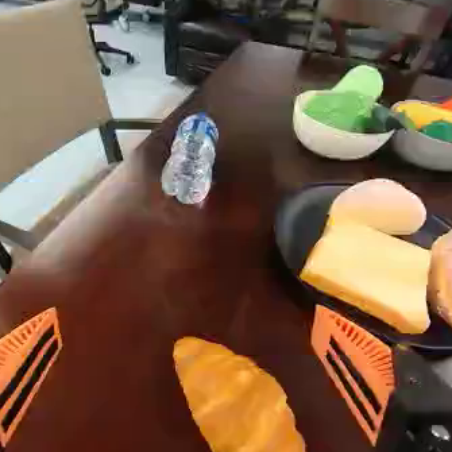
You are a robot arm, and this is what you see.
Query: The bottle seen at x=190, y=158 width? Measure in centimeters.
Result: 6.2 centimeters.
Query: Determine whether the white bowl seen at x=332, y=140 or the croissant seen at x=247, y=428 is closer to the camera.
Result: The croissant.
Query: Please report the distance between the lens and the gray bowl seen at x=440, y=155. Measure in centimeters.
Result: 49.7 centimeters.
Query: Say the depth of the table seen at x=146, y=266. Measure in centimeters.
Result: 34.9 centimeters.
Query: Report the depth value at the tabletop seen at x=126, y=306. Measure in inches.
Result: 12.3 inches.
